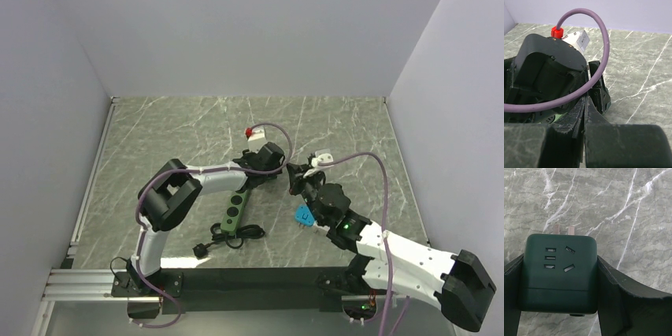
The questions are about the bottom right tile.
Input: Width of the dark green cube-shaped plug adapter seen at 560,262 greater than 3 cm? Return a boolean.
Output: true
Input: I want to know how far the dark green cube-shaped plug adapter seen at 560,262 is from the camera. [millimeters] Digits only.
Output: 119
